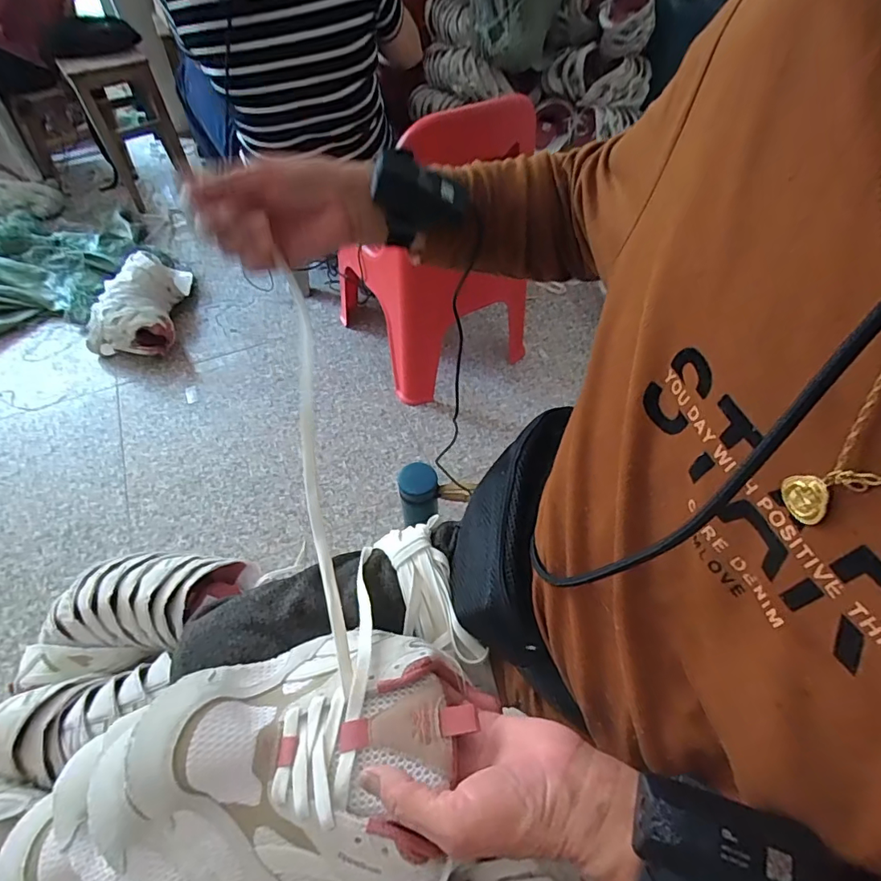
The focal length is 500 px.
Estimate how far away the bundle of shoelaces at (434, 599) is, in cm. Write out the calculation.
Opposite edges: (417, 523), (468, 664)
Actual size ≈ 14.0 cm
Size in pixels = √((468 - 417)² + (664 - 523)²) = 150 px
Depth = focal length · actual size / size in pixels = 500 · 14.0 / 150 = 46.7 cm
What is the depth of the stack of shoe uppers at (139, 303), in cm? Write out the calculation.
Opposite edges: (143, 250), (108, 357)
Actual size ≈ 29.7 cm
Size in pixels = √((143 - 108)² + (357 - 250)²) = 113 px
Depth = focal length · actual size / size in pixels = 500 · 29.7 / 113 = 131.4 cm
